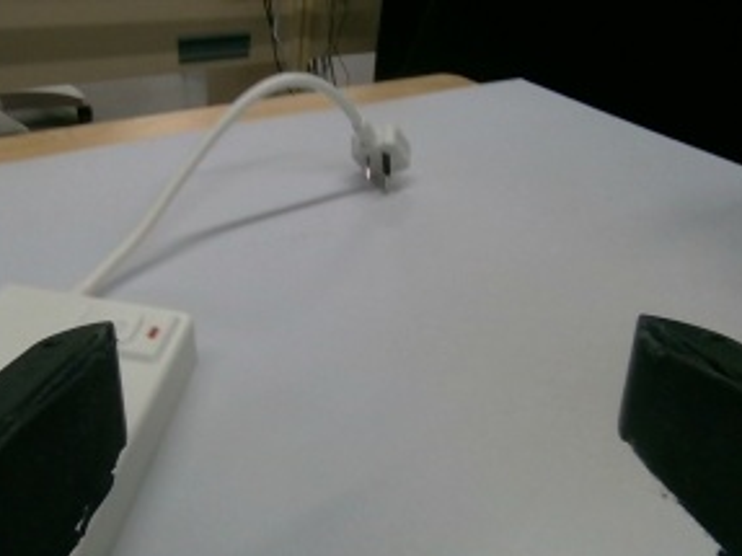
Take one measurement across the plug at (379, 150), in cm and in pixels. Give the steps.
Actual size ≈ 3.2 cm
Opposite edges: (365, 166), (398, 130)
Apparent size = sqrt((398 - 365)^2 + (166 - 130)^2) = 49 px
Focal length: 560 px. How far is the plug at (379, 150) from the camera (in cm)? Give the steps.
Depth = focal length * actual size / apparent size = 560 * 3.2 / 49 = 36.6 cm
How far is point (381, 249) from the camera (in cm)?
33.9
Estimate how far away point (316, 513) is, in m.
0.197
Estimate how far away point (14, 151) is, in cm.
42.6
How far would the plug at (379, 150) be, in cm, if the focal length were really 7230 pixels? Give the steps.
Depth = focal length * actual size / apparent size = 7230 * 3.2 / 49 = 472.2 cm
